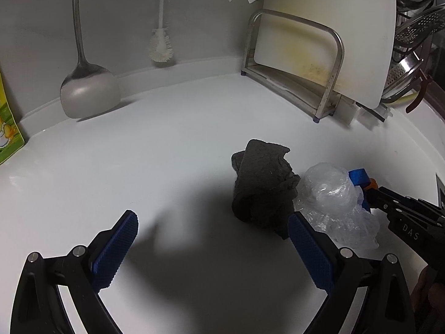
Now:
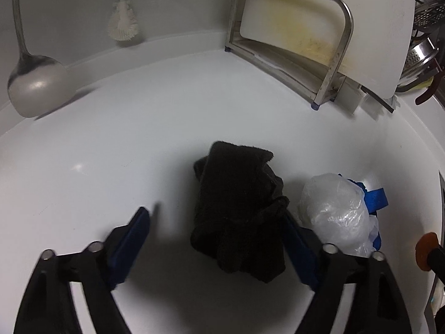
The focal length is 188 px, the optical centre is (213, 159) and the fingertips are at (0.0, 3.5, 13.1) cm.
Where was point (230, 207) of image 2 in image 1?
[261, 180]
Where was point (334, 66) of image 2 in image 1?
[330, 86]
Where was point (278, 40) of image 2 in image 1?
[285, 66]
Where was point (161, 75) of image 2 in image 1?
[192, 94]
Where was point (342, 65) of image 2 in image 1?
[336, 84]
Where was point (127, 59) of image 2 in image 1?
[162, 77]
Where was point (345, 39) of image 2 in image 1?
[337, 64]
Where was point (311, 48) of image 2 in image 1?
[312, 72]
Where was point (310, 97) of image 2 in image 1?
[312, 112]
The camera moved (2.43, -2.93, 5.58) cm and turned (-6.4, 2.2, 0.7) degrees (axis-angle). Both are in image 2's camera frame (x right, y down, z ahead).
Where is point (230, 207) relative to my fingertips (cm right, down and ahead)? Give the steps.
Match in image 1: (261, 180)
Lens distortion: small
With the camera's turn undone = (261, 180) rotated by (6.4, -2.2, -0.7) degrees = (253, 158)
Disparity in y = 158 − 207 = -49 px
Pixels from centre = 158 − 159 = -1 px
Depth = (focal length × move down − pixels from centre × move ahead) / disparity = (188 × (-2.93) − (-1) × 5.58) / (-49) = (-550.84 − (-5.58)) / (-49) = -545.26 / (-49) = 11.1 cm
Right of the camera = (x − centre x) × depth / focal length = (230 − 213) × 11.1 / 188 = 1.0 cm
Down from the camera = (y − centre y) × depth / focal length = (207 − 159) × 11.1 / 188 = 2.8 cm
Offset = (right, down, depth) − fingertips = (1.0, 2.8, 11.1) − (0.0, 3.5, 13.1) = (1.0, -0.7, -2.0) cm
Between the fingers? maybe
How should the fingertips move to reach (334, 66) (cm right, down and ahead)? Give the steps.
Match in image 1: (330, 86)
Lens distortion: too large to triangulate
Depth ≈ 18.1 cm
Right of the camera ≈ 15.5 cm
Down from the camera ≈ -11.9 cm
Offset = (right, down, depth) − fingertips = (15.5, -11.9, 18.1) − (0.0, 3.5, 13.1) = (15.5, -15.4, 5.0) cm
Between the fingers? no
